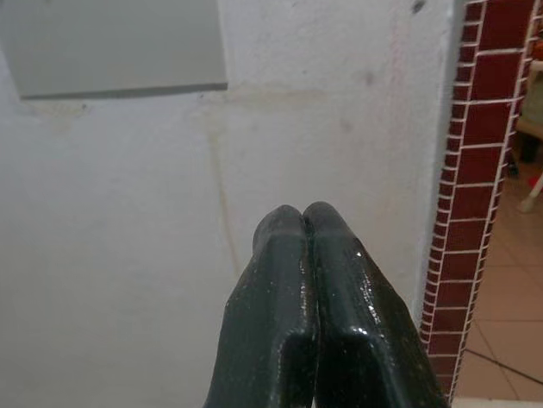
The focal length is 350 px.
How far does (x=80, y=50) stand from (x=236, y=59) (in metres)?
0.197

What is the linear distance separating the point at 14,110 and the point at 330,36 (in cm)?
43.3

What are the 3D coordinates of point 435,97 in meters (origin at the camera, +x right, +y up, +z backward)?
(0.197, 0.128, -0.411)

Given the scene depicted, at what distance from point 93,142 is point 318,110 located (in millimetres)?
312

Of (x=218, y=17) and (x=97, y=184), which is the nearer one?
(x=218, y=17)

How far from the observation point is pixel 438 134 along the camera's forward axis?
0.429 m

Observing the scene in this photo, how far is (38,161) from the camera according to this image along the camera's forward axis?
1.643 ft

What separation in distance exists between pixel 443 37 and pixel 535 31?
83 millimetres

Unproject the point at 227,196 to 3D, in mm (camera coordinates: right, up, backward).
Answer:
(-64, 11, -495)

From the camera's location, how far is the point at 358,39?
39.4 centimetres

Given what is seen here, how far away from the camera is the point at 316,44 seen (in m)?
0.400

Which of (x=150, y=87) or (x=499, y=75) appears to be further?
(x=150, y=87)

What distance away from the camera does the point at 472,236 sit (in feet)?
1.484

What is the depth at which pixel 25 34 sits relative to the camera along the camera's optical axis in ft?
1.393

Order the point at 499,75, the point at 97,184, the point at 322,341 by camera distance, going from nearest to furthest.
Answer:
1. the point at 322,341
2. the point at 499,75
3. the point at 97,184

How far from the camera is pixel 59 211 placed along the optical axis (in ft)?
1.755

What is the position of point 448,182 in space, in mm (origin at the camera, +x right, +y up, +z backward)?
(219, 27, -427)

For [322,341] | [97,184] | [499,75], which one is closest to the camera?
[322,341]

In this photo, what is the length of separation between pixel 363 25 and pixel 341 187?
0.653 ft

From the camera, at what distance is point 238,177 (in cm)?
48.1

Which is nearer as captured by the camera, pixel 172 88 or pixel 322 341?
pixel 322 341

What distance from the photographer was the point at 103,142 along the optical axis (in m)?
0.478

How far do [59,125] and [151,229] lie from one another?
0.628 ft
